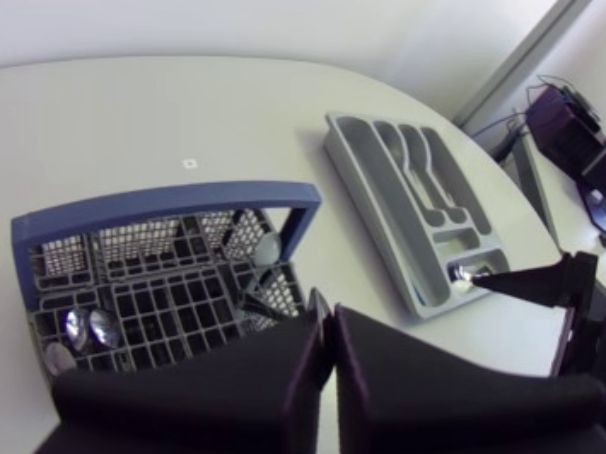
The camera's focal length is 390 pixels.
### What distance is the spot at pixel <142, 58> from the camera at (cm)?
59.2 cm

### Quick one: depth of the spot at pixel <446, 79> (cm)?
116.7 cm

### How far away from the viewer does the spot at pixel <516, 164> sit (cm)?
133.4 cm

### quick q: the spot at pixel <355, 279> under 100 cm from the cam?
yes

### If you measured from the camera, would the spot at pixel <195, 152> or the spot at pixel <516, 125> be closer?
the spot at pixel <195, 152>

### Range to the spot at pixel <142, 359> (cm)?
24.3 cm

